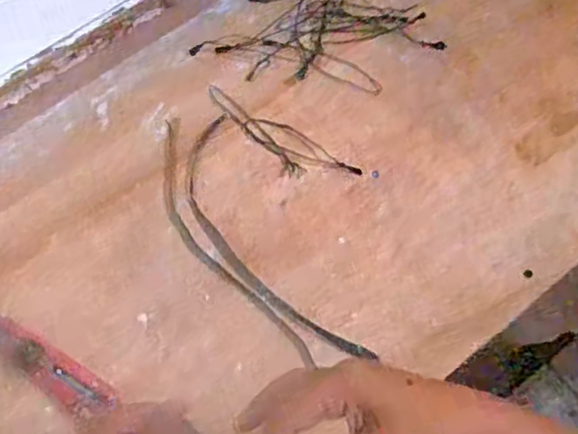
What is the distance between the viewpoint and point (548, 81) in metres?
0.646

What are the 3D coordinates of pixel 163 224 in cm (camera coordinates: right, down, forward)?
(-11.7, 0.5, 58.7)

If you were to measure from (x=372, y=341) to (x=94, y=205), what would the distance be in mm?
281

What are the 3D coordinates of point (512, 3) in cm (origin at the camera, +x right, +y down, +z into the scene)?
(24.6, -23.8, 69.8)

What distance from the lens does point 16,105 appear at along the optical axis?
2.065ft

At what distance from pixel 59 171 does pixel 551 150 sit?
1.546 feet

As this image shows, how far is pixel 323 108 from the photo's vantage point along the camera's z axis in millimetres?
634

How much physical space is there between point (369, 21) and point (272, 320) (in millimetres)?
327

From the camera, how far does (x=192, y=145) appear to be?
24.22 inches

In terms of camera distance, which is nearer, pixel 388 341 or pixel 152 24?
pixel 388 341

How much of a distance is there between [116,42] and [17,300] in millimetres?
285

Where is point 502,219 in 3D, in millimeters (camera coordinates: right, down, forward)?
(191, -1, 591)

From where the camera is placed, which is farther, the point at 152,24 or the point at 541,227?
the point at 152,24

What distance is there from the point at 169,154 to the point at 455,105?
0.287m

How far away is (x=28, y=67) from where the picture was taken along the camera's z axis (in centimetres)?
60.0

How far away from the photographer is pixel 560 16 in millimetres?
680

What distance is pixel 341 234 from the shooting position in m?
0.583

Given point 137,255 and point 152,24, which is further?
point 152,24

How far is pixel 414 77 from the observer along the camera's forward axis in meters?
0.643

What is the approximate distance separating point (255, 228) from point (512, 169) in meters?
0.247

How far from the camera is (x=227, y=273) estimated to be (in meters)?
0.572
